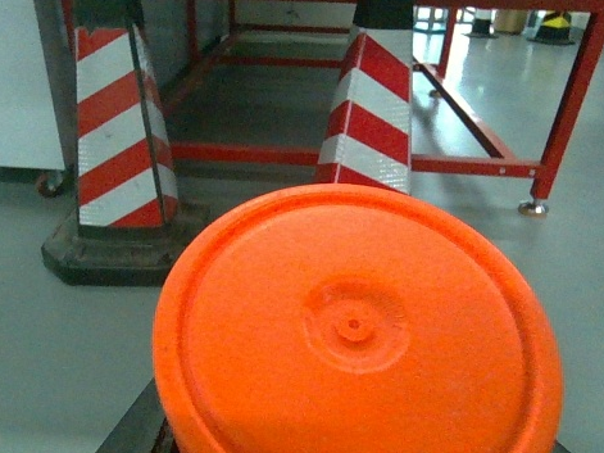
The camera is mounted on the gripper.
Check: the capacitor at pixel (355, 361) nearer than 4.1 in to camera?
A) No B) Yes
B)
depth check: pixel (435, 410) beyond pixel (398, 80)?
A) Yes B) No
B)
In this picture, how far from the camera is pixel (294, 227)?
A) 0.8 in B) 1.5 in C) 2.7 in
C)
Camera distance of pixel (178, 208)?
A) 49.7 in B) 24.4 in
A)
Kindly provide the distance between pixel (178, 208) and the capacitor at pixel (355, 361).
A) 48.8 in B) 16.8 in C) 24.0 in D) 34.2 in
A)
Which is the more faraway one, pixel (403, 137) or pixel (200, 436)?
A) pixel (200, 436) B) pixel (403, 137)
B)
